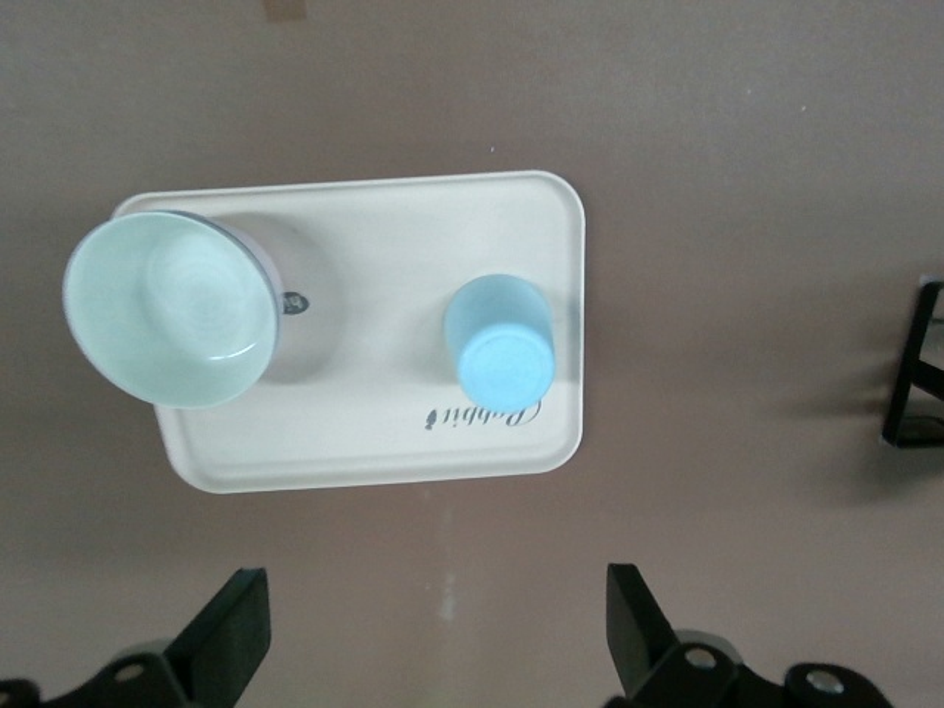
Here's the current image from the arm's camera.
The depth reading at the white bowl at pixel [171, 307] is 36.9 cm.
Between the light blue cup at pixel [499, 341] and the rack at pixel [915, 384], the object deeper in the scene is the rack.
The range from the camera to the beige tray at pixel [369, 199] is 36.7 cm.
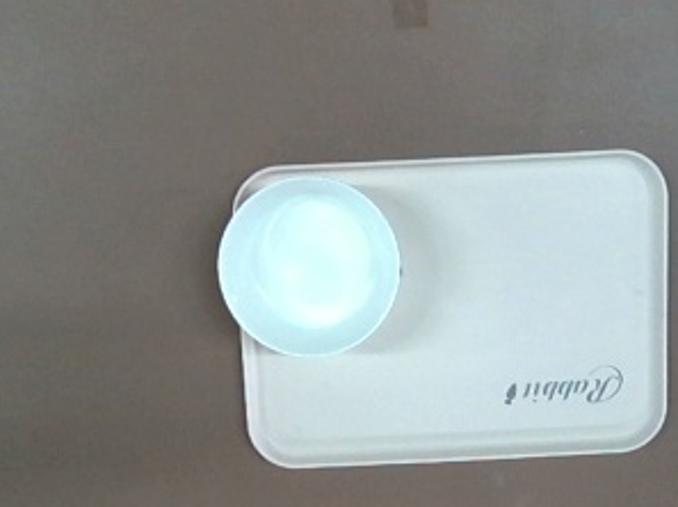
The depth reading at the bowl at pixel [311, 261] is 61.5 cm.
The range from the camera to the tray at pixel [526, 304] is 63.9 cm.
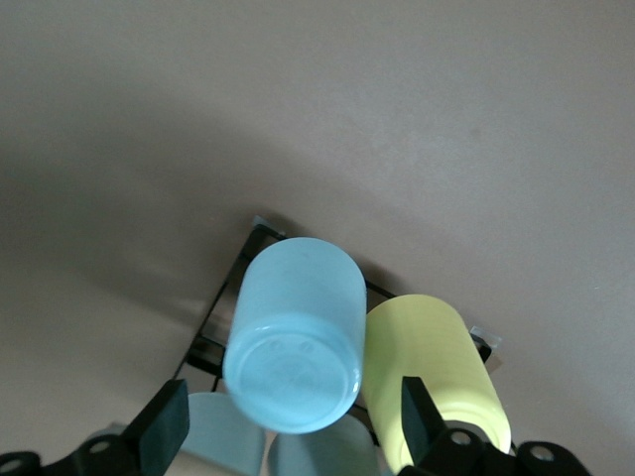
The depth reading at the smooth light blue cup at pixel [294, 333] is 16.8 cm.
